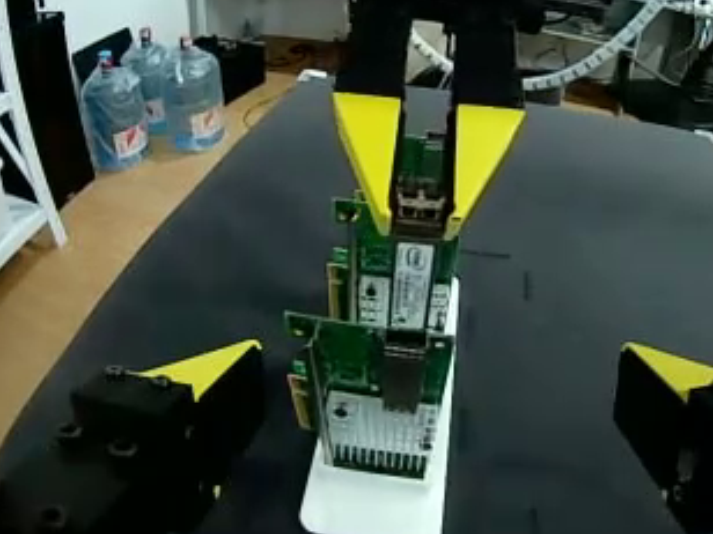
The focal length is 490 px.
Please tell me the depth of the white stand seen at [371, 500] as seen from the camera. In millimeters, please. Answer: 267 mm
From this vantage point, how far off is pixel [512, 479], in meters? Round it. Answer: 0.28 m
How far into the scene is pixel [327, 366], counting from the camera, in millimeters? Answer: 203 mm
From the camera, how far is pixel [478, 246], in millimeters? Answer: 443 mm
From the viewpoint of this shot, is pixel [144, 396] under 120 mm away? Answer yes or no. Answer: yes
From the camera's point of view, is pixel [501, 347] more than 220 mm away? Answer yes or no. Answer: yes
